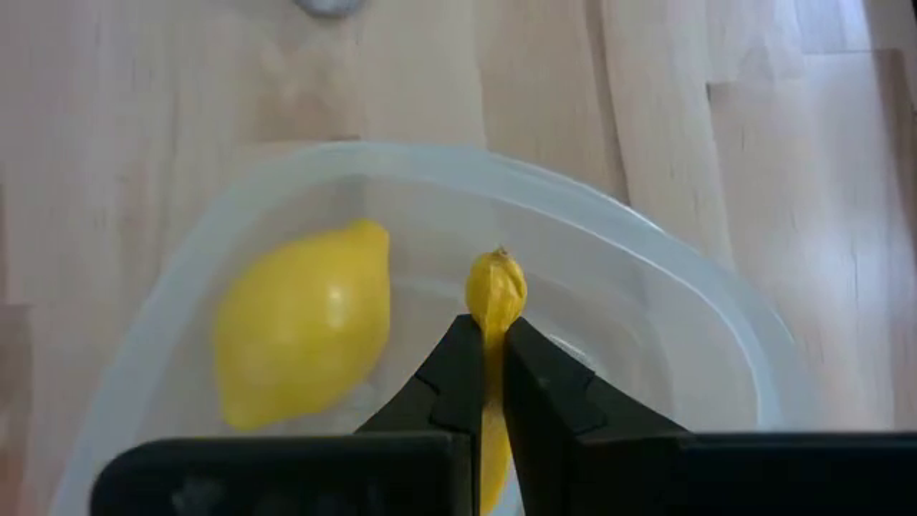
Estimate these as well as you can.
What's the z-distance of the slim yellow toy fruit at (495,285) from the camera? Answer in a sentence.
The camera sees the slim yellow toy fruit at (495,285) at a depth of 10.3cm.

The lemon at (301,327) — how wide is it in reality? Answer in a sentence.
The true width of the lemon at (301,327) is 4.4cm.

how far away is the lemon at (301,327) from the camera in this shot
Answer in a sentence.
Along the camera's viewing axis, the lemon at (301,327) is 11.2cm out.

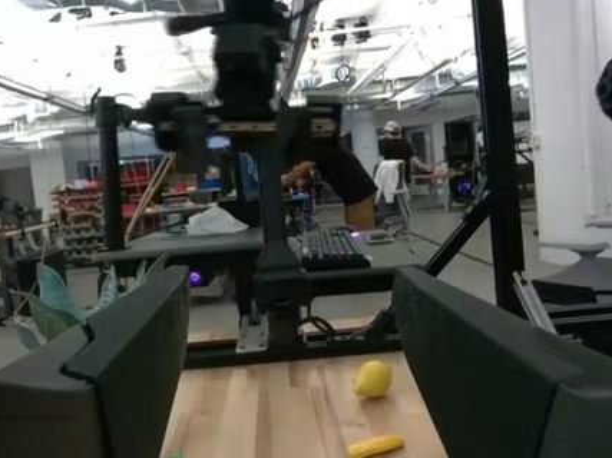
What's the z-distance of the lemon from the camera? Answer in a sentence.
The camera sees the lemon at a depth of 56.4cm.

